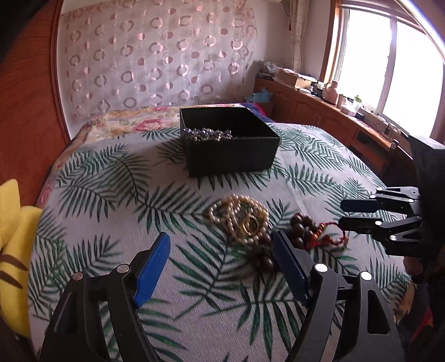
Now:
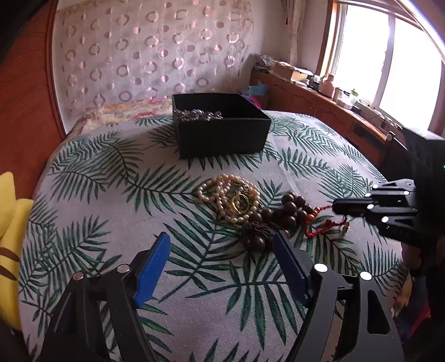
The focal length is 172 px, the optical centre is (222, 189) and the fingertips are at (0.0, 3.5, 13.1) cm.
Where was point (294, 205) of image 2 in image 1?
[302, 227]
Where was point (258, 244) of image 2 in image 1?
[267, 265]
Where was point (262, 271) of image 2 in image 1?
[270, 290]
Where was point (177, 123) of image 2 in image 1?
[187, 142]
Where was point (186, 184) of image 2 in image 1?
[196, 204]
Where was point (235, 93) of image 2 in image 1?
[243, 107]
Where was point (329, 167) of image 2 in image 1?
[335, 182]
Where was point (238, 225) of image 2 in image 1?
[248, 246]
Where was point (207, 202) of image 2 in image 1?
[218, 223]
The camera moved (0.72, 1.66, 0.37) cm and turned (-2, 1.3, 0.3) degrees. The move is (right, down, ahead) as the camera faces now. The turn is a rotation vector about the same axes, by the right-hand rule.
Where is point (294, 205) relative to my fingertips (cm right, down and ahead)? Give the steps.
In image 1: (302, 227)
Lens distortion: too large to triangulate
Depth by eye ≈ 15.5 cm
Right of the camera ≈ 7.0 cm
Down from the camera ≈ 1.6 cm
From the fingertips = (right, down, depth) − fingertips = (7.0, 1.6, 15.5) − (0.0, 3.5, 13.1) = (7.0, -1.9, 2.4) cm
Would closing now pinch that exact spot? no
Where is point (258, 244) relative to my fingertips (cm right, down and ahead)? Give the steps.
In image 1: (267, 265)
Lens distortion: too large to triangulate
Depth by eye ≈ 14.0 cm
Right of the camera ≈ 3.1 cm
Down from the camera ≈ 4.7 cm
From the fingertips = (right, down, depth) − fingertips = (3.1, 4.7, 14.0) − (0.0, 3.5, 13.1) = (3.1, 1.2, 0.9) cm
Would closing now pinch that exact spot? maybe
